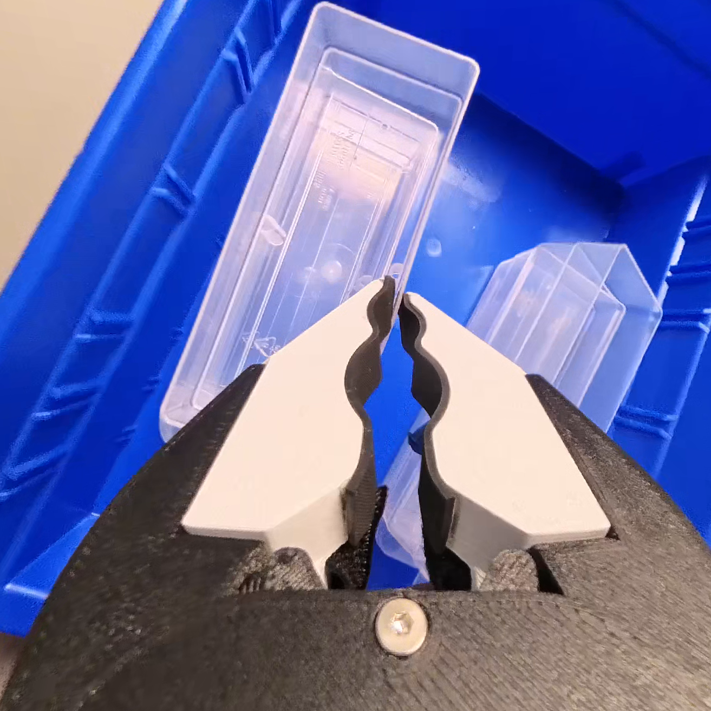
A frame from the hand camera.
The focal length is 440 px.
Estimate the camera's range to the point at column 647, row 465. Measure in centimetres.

Roughly 16.3 centimetres

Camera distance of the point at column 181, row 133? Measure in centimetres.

Roughly 12.9 centimetres

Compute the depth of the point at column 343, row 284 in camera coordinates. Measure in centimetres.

Roughly 16.7 centimetres

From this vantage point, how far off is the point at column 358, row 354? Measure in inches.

Roughly 4.0 inches

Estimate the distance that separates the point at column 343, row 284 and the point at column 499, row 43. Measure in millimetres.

Roughly 136 millimetres

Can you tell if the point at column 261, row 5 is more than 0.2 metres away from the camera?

No

